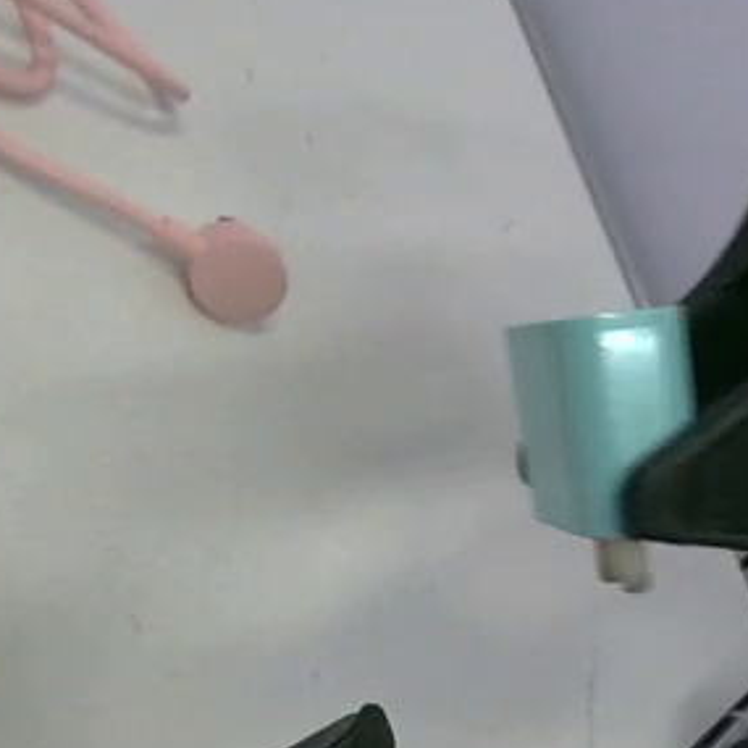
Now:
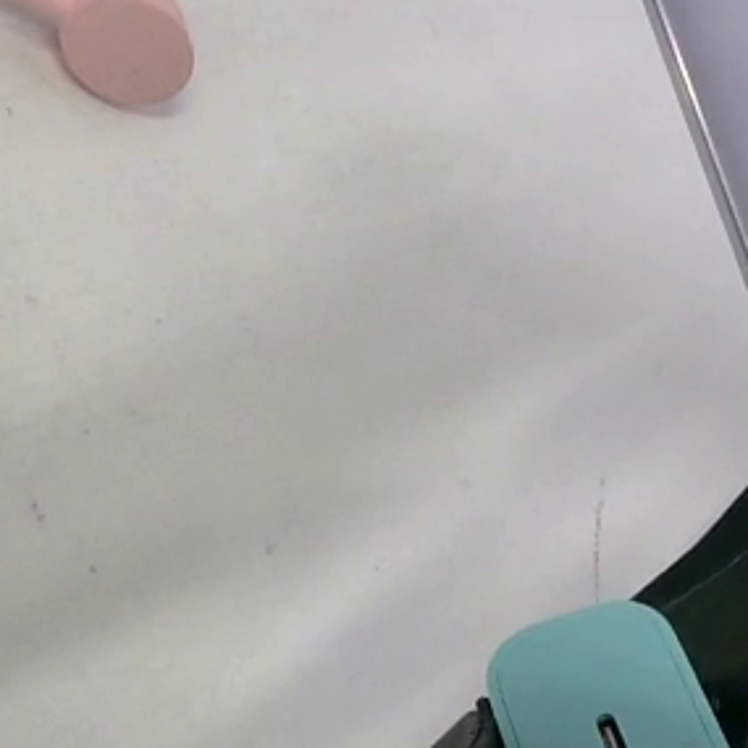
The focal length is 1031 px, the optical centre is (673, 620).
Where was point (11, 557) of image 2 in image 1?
[114, 657]
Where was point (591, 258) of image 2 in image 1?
hidden
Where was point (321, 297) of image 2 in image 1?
[368, 478]
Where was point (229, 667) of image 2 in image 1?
out of view
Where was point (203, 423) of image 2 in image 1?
[271, 567]
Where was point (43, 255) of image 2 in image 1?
[160, 427]
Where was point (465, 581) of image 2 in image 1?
[479, 724]
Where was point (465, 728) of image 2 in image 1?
on the gripper
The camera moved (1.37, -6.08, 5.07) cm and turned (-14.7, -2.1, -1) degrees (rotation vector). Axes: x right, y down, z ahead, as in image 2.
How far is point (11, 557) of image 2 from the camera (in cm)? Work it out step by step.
In image 1: (114, 657)
Lens distortion: too large to triangulate
Depth ≈ 28.8 cm
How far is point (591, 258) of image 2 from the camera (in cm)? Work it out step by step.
In image 1: hidden, so can't triangulate
Depth ≈ 52.8 cm
